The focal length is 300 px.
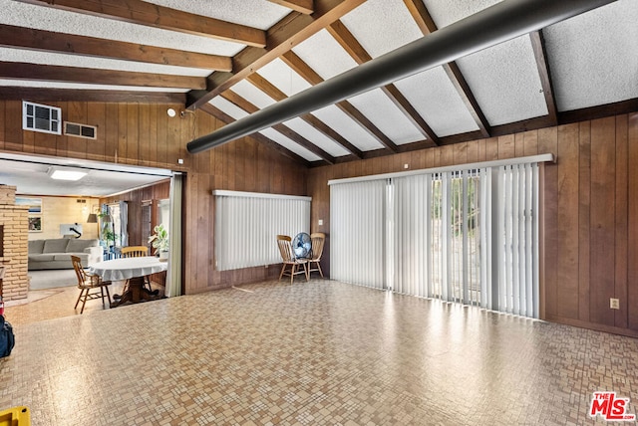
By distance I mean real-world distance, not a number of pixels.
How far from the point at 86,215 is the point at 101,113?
8.22 m

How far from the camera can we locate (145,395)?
7.18 feet

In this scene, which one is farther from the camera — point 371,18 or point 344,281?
point 344,281

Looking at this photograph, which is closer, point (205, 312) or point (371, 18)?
point (371, 18)

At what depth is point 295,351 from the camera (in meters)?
2.90

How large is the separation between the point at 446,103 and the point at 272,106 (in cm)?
223

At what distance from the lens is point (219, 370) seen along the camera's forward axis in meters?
2.56

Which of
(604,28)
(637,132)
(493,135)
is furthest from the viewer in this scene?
(493,135)

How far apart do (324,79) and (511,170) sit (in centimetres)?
273

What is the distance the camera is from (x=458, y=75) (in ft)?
10.6

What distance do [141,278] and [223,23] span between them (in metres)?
4.13

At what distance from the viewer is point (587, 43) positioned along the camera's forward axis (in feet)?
8.87

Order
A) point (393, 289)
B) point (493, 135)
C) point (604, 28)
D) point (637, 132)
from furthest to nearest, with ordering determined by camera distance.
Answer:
point (393, 289), point (493, 135), point (637, 132), point (604, 28)

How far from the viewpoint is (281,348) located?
2.96 metres

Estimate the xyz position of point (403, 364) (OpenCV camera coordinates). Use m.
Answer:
(0.73, 1.33, 2.64)

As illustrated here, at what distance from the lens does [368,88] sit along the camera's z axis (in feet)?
8.37

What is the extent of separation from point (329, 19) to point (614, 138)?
338 centimetres

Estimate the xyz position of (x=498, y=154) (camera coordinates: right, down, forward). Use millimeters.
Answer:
(2482, -805, 4176)

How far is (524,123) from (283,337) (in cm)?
399

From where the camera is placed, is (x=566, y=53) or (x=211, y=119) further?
(x=211, y=119)

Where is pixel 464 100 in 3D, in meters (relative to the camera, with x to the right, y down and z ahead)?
(1.70, -1.33, 3.55)

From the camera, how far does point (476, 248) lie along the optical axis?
429cm

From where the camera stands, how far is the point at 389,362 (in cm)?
267
